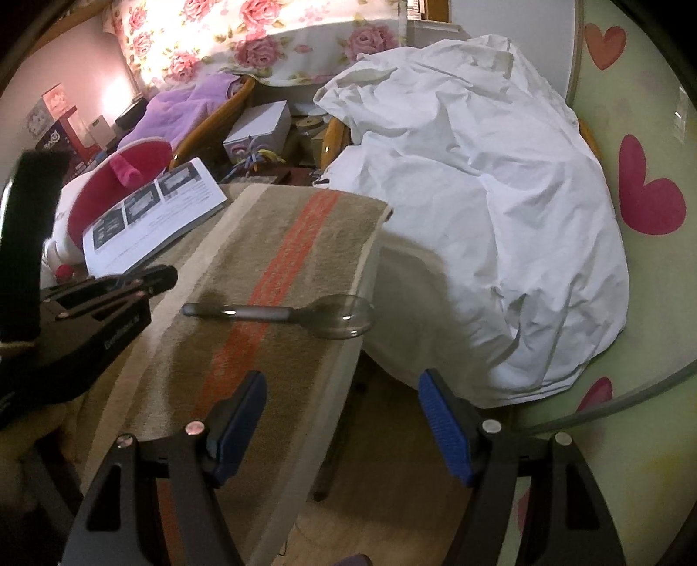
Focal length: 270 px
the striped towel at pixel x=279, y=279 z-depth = 21.4 cm
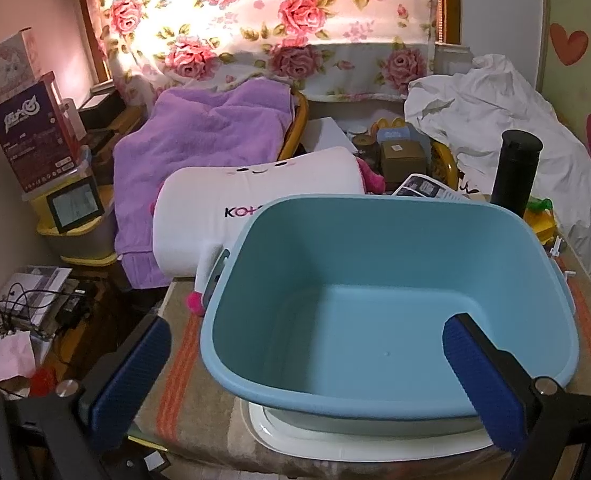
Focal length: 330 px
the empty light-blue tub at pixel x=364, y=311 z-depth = 43.6 cm
